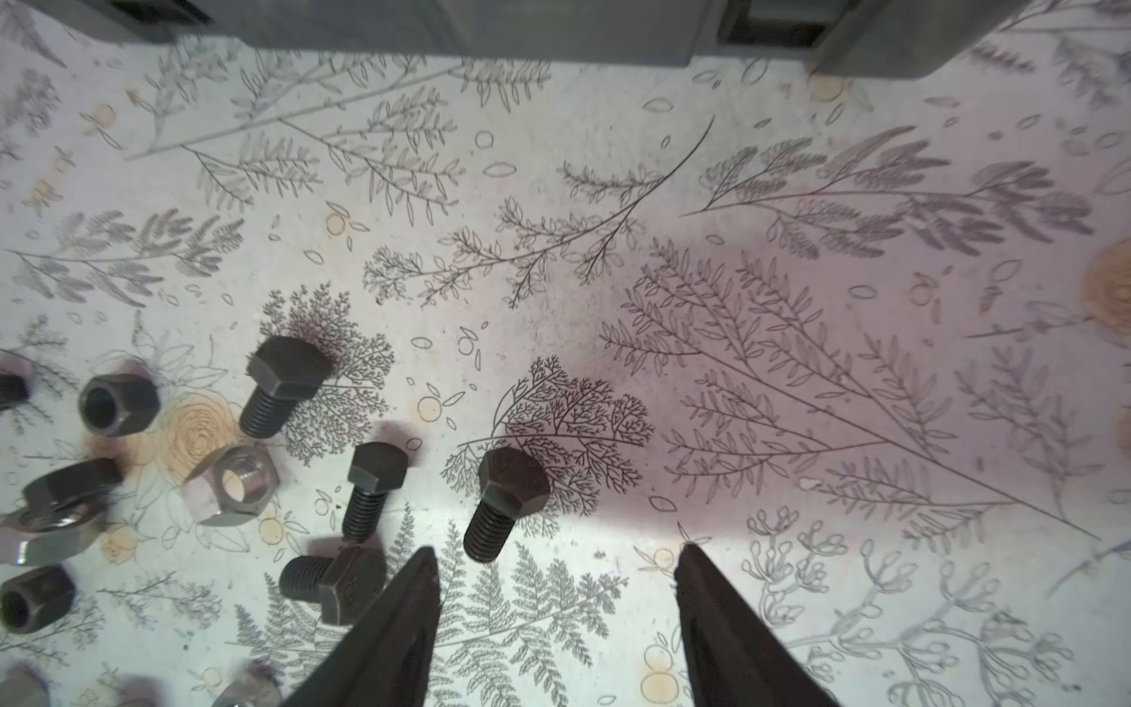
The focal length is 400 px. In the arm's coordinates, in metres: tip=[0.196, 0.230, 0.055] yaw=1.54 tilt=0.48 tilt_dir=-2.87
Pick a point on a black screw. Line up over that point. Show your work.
Black screw: at (512, 477)
Where the gripper would land: (575, 497)
Offset right in the picture ≈ -0.018 m
Offset up in the picture ≈ 0.011 m
Picture right, in the arm's axes = (cos(yaw), sin(yaw)) = (cos(1.54), sin(1.54)) = (0.031, 1.000)
Picture up, in the arm's axes = (-sin(yaw), cos(yaw)) = (-1.000, 0.031)
Move = offset right * picture right + offset up * picture up = -0.018 * (0.031, 1.000) + 0.011 * (-1.000, 0.031) = (-0.012, -0.018) m
Goal = tip + move = (0.196, 0.230) + (-0.012, -0.018) = (0.184, 0.212) m
Length of the move = sqrt((-0.012)^2 + (-0.018)^2) = 0.022 m
Lined up before moving (within 0.02 m)? 0.022 >= 0.02, so no
